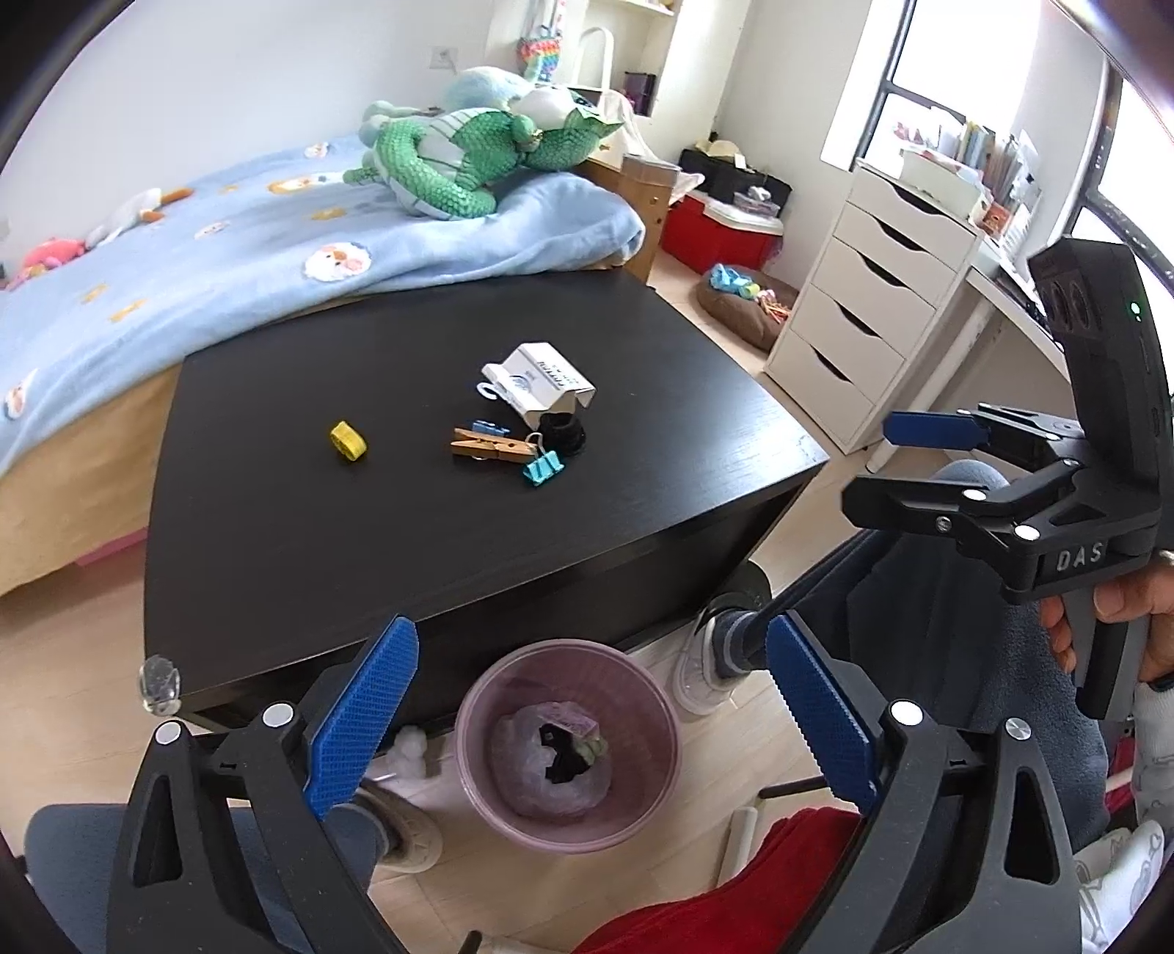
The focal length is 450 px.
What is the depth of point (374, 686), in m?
0.086
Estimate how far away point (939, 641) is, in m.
0.207
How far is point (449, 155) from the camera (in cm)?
46.5
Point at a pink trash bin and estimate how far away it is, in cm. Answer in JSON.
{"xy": [596, 677], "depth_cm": 46.6}
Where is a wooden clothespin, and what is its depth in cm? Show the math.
Location: (467, 442)
Endpoints: (453, 440), (537, 456)
Size in pixels = sqrt((537 - 453)**2 + (456 - 440)**2) = 86 px
True size ~ 6.2 cm
Depth = focal length * true size / size in pixels = 450 * 6.2 / 86 = 32.4 cm
